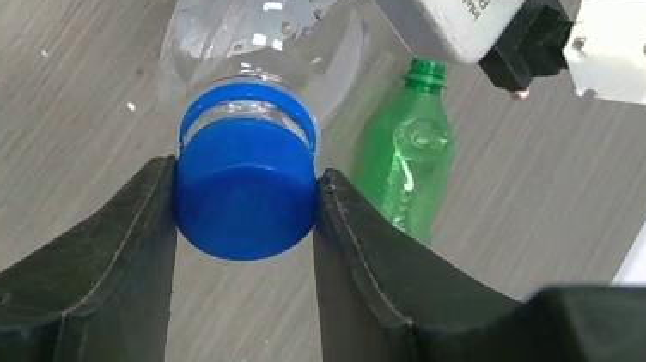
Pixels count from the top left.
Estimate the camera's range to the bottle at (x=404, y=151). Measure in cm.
46.8 centimeters
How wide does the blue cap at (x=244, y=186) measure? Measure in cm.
2.7 centimeters
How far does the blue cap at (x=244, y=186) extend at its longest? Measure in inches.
1.5 inches
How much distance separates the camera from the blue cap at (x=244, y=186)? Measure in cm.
13.0 centimeters
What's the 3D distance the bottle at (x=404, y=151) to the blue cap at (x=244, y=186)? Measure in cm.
35.4 centimeters
